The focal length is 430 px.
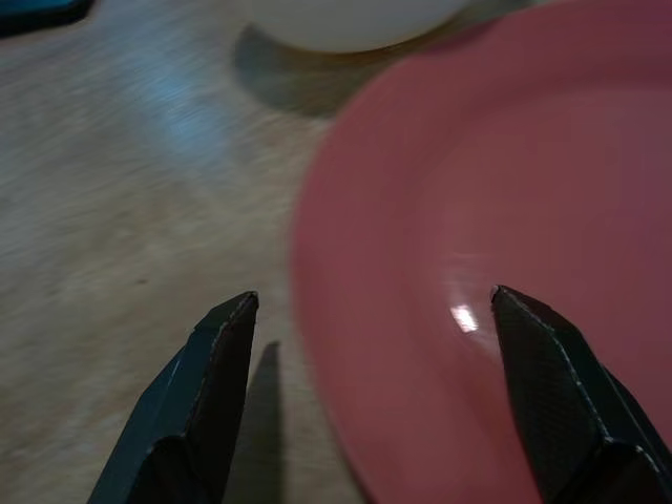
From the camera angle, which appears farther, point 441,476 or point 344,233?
point 344,233

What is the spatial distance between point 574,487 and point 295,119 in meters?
0.136

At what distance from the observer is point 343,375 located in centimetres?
9.7

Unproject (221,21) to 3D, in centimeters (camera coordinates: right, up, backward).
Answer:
(-5.6, 10.9, -21.0)

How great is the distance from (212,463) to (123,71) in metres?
0.189

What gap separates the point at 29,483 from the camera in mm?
107

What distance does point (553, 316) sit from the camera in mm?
86

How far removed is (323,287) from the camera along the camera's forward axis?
0.110 meters

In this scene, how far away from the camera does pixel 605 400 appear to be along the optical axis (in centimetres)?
7.0

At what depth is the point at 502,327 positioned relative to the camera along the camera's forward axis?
10.6cm

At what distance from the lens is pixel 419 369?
0.100m

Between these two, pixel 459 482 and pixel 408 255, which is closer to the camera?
pixel 459 482

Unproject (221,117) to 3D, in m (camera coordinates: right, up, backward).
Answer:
(-0.045, 0.051, -0.170)

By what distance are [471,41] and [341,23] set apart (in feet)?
0.217

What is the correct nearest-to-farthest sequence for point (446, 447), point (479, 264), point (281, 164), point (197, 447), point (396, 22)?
point (197, 447), point (446, 447), point (479, 264), point (281, 164), point (396, 22)

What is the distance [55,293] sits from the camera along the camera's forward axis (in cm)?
13.9

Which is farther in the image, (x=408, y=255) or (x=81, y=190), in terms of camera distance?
(x=81, y=190)

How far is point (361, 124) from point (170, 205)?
70 millimetres

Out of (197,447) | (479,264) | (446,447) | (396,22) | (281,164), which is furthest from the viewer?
(396,22)

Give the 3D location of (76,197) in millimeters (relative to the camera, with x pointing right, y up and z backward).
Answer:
(-96, 19, -160)

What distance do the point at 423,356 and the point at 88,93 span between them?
0.186 meters

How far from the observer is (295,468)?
97 mm
